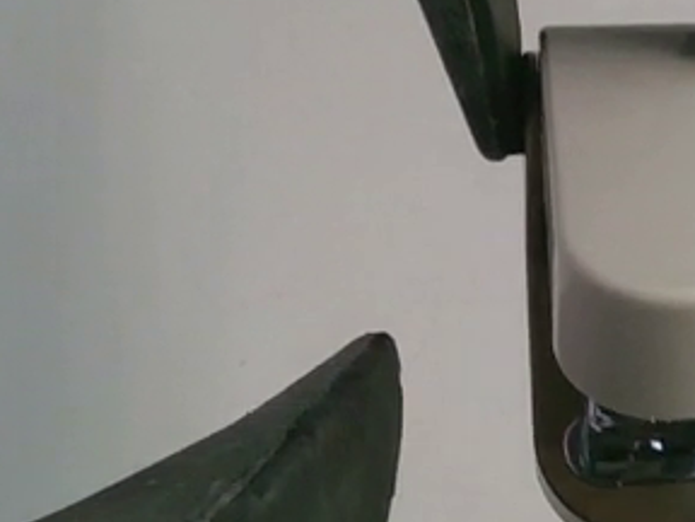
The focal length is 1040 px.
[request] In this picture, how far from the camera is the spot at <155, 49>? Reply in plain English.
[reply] Relative to the camera, the spot at <155, 49> sits at a depth of 35 cm.
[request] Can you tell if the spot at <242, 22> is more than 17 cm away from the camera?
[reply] Yes
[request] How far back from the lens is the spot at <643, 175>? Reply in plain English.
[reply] The depth of the spot at <643, 175> is 10 cm.
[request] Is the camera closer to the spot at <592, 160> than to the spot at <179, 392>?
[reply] Yes
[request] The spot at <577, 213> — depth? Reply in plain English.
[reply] The camera sees the spot at <577, 213> at a depth of 10 cm.
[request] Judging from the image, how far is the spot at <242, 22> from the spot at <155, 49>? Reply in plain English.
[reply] Measured in 3D, the distance from the spot at <242, 22> to the spot at <155, 49> is 3 cm.
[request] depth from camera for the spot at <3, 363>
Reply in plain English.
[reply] From the viewpoint of this photo, the spot at <3, 363> is 33 cm away.
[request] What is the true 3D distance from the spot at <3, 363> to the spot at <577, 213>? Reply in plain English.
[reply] The vector from the spot at <3, 363> to the spot at <577, 213> has a length of 26 cm.
